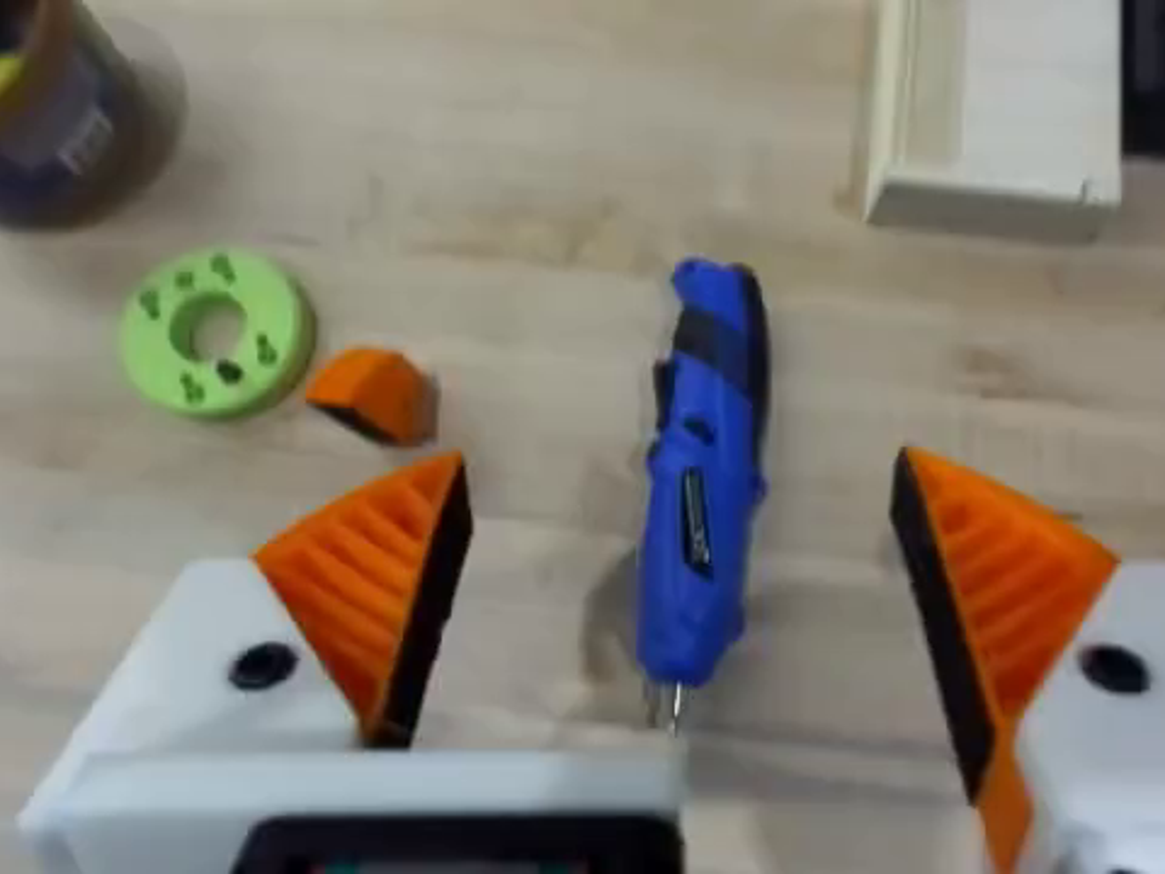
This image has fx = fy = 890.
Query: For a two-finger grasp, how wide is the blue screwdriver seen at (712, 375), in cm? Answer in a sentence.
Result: The estimated width of the blue screwdriver seen at (712, 375) is 5.1 cm.
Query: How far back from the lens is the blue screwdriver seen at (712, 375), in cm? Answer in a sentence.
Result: The blue screwdriver seen at (712, 375) sits 41.2 cm from the camera.
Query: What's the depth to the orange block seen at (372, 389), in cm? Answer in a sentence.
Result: The camera sees the orange block seen at (372, 389) at a depth of 37.9 cm.
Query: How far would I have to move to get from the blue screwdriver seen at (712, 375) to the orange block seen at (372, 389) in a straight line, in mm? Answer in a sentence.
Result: Going straight from the blue screwdriver seen at (712, 375) to the orange block seen at (372, 389) covers 151 mm.
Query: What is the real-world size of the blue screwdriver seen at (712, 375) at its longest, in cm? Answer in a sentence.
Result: The object referred to as the blue screwdriver seen at (712, 375) is roughly 20.7 cm long.
